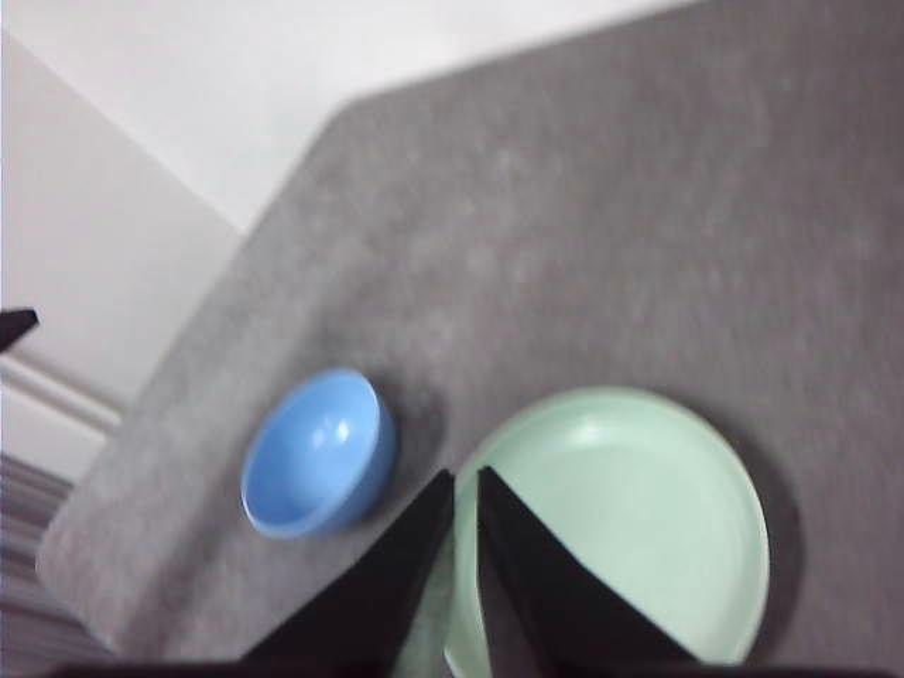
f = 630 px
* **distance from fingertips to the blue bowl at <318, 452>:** 44.6 cm
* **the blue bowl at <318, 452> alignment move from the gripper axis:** 12.4 cm left, 21.8 cm down
